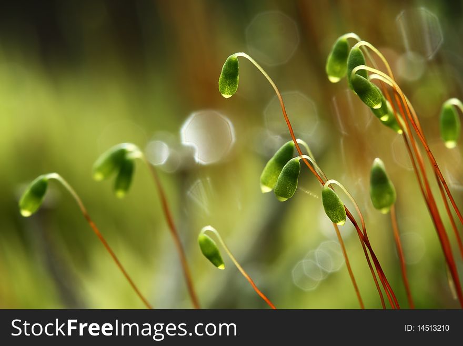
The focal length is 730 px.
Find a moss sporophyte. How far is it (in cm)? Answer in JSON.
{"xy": [294, 167], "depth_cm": 3.8}
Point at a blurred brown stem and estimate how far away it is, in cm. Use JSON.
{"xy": [174, 236], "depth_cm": 4.8}
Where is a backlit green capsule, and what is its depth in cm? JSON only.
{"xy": [381, 187], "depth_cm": 3.7}
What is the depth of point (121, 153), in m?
0.046
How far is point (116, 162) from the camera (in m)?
0.046
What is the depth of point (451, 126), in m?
0.042
